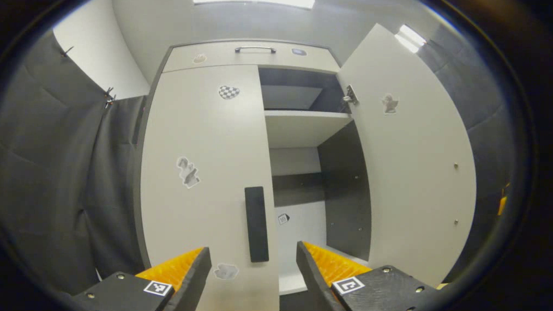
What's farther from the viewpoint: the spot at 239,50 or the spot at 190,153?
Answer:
the spot at 239,50
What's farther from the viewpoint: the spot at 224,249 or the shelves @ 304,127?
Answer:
the shelves @ 304,127
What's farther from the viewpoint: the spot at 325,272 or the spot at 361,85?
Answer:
the spot at 361,85
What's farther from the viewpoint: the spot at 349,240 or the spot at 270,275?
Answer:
the spot at 349,240
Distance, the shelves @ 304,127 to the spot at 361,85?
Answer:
22 cm
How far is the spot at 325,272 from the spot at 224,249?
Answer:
23 cm
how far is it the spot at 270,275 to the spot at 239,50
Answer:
64 cm
